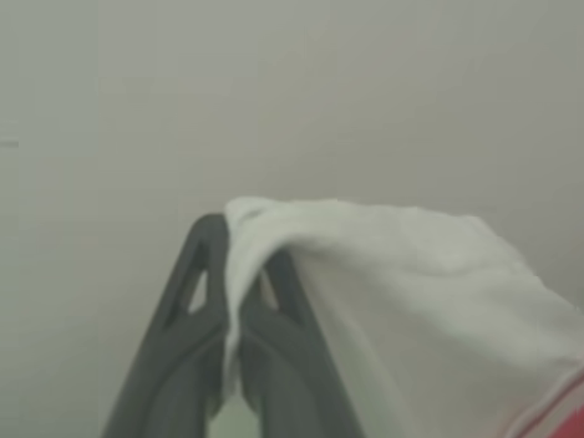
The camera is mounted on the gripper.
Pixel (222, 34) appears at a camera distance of 38.0 cm.
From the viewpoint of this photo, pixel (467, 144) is 44.5 cm away.
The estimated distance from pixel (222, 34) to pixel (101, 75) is 8.1 cm.
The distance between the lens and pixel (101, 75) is 37.5 cm.
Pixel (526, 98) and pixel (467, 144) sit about 5.2 cm from each other.
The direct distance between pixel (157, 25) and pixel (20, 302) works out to 21.8 cm.
